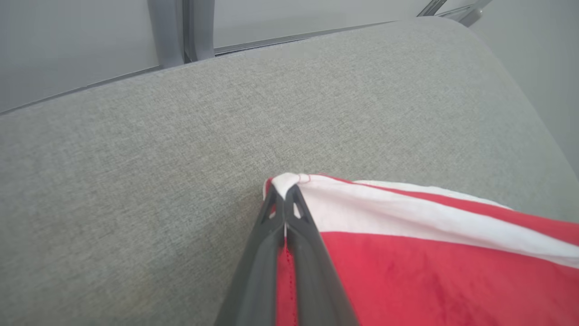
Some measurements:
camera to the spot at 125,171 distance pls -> 11.4 centimetres
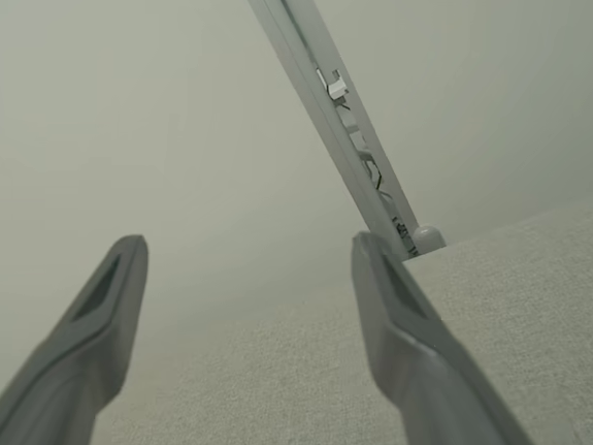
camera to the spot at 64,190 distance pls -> 77.6 centimetres
